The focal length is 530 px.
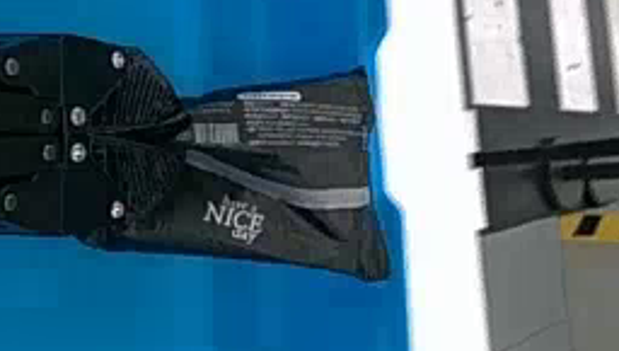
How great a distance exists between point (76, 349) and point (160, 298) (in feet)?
0.128

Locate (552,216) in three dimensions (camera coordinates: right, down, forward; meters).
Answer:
(0.994, 0.168, 2.096)

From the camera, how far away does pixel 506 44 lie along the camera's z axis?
197.0cm

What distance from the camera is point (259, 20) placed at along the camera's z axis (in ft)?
0.919

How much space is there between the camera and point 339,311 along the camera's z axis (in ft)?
0.854

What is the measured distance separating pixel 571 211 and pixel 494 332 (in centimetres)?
69.8

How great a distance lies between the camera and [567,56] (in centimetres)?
232.6

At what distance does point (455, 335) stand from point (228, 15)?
280mm

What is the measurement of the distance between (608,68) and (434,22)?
8.954ft

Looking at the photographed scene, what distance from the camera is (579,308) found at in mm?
2089

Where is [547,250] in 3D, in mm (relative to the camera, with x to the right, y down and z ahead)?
(944, 296, 2042)

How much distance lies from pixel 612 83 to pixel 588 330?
136.8 centimetres

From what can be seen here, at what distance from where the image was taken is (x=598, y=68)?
2.561 meters

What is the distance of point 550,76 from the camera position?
218.6 cm

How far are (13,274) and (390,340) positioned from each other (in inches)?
6.31

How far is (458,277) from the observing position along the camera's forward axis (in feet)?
1.315

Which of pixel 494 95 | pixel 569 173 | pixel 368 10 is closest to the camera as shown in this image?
pixel 368 10

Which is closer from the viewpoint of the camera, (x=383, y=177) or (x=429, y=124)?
(x=383, y=177)

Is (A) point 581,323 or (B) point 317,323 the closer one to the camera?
(B) point 317,323

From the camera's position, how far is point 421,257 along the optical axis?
14.69 inches

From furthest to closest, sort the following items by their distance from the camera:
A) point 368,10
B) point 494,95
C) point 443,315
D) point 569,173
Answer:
point 569,173
point 494,95
point 443,315
point 368,10

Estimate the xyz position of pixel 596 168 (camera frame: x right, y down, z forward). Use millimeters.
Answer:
(1226, -30, 2162)

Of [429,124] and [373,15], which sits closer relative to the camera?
[373,15]
